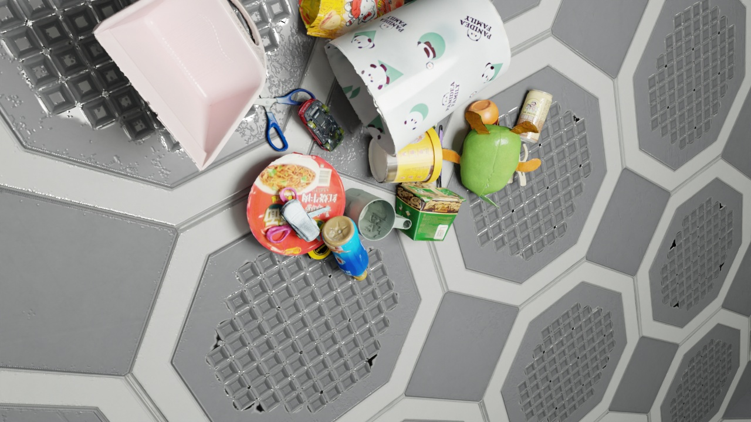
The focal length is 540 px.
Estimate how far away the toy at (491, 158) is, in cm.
115.8
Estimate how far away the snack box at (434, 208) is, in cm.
114.1
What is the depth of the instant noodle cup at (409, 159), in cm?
107.4
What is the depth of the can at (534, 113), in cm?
125.7
